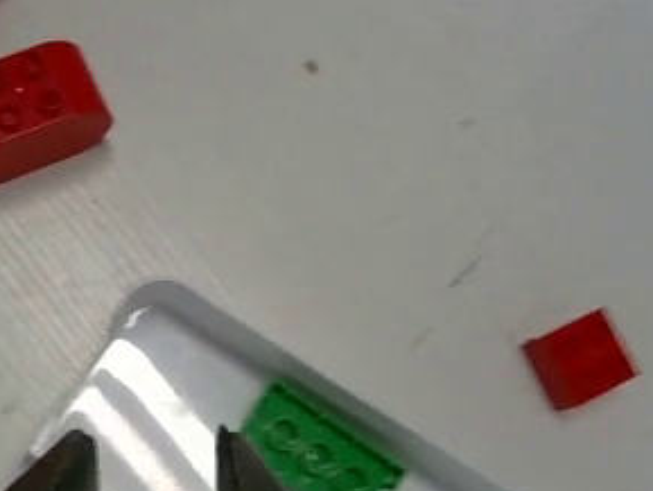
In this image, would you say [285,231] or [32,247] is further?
[285,231]

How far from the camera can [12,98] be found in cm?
32.4

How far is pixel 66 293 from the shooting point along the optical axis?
0.344 meters

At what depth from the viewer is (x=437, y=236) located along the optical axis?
1.296 feet

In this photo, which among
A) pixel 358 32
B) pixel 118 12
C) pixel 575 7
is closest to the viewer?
pixel 118 12

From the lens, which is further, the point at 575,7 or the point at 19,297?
the point at 575,7

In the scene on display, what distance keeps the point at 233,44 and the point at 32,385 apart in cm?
17.2

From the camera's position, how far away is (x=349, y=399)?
1.099 ft

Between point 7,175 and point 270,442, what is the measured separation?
0.149 m

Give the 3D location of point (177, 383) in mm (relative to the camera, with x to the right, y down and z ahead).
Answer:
(-59, 54, 343)

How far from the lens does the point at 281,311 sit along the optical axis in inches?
14.42

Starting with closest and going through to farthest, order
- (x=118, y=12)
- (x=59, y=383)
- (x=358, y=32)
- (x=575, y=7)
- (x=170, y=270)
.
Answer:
(x=59, y=383) < (x=170, y=270) < (x=118, y=12) < (x=358, y=32) < (x=575, y=7)

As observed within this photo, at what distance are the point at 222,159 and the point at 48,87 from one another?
0.268 ft

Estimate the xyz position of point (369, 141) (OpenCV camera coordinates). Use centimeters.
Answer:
(1.7, -4.4, 40.0)

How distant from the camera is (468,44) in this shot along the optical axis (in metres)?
0.428

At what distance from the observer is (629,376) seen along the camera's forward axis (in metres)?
0.377

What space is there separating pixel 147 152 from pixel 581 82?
20.3 cm

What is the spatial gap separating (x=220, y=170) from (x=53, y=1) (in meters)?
0.103

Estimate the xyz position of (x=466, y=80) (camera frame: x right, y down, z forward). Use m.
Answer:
(0.061, -0.073, 0.422)

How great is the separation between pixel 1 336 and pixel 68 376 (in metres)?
0.031

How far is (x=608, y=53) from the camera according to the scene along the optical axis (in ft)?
1.463

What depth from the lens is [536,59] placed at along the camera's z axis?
435 mm

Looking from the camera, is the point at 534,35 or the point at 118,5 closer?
the point at 118,5
